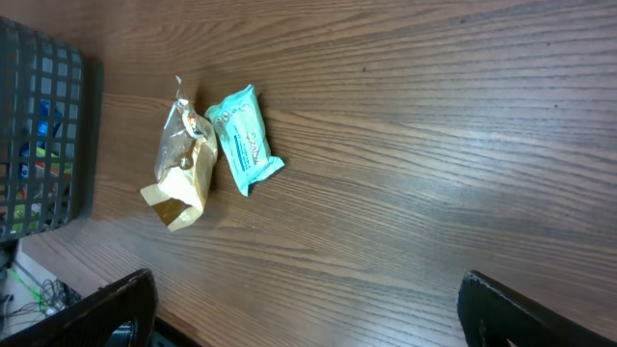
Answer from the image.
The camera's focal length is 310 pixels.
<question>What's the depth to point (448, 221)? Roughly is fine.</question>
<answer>Approximately 31 centimeters.</answer>
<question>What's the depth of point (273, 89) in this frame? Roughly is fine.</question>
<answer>It's roughly 42 centimeters from the lens.</answer>
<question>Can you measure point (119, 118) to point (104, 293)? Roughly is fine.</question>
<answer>Looks like 62 centimeters.</answer>
